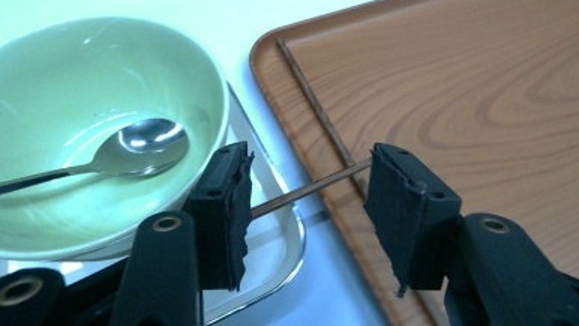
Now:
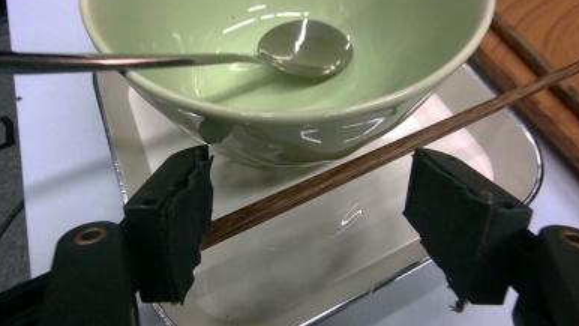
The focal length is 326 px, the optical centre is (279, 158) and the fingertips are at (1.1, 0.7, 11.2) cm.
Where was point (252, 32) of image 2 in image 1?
[94, 139]
